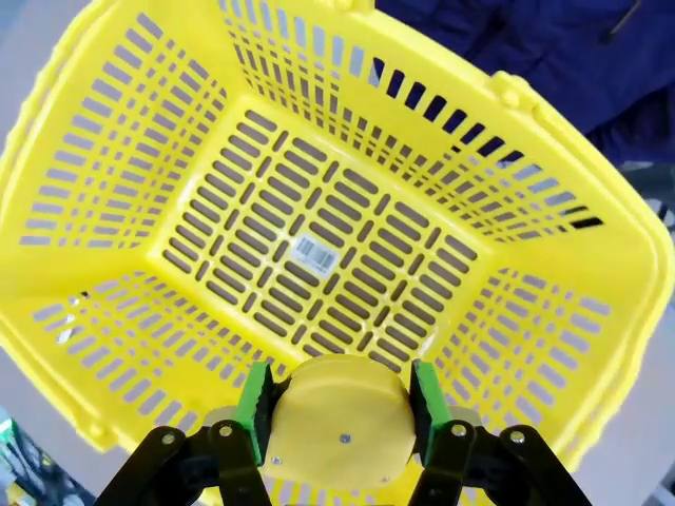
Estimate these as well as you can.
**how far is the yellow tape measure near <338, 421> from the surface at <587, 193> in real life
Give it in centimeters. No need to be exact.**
That's roughly 16 centimeters.

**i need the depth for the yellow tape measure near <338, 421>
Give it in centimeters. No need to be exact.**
Estimated at 12 centimeters.

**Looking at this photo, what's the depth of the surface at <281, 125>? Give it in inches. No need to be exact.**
Around 13 inches.

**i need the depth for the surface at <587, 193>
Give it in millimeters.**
It's roughly 159 millimeters from the lens.

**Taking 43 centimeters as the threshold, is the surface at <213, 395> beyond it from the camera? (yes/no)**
no

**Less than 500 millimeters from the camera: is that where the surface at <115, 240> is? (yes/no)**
yes

